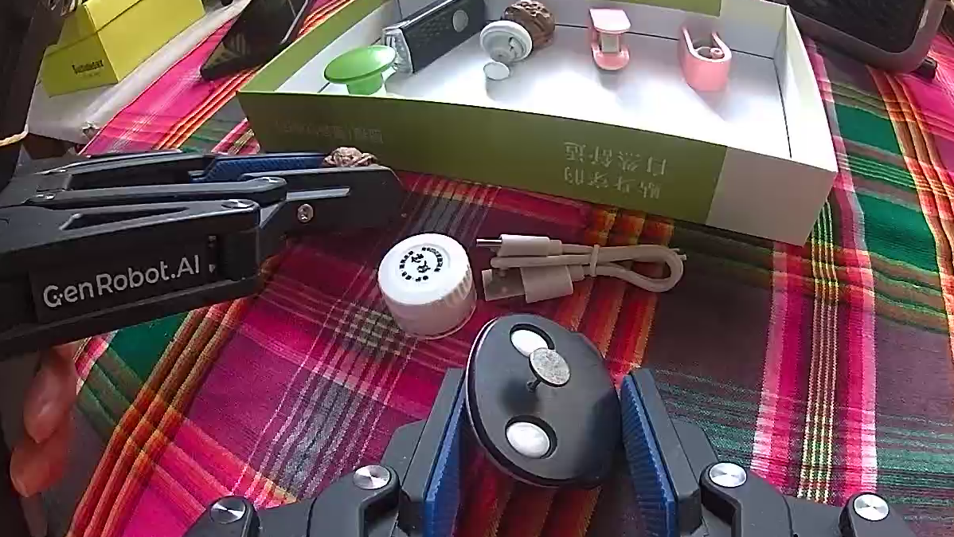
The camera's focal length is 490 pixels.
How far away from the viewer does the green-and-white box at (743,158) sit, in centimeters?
Close to 13.7 cm.
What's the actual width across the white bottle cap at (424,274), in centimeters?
Around 2.5 cm, I'd say.
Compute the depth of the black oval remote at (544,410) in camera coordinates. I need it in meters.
The black oval remote at (544,410) sits about 0.110 m away.
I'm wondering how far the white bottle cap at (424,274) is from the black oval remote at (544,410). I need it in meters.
0.051 m or so.
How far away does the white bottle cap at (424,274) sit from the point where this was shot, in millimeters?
The depth is 134 mm.
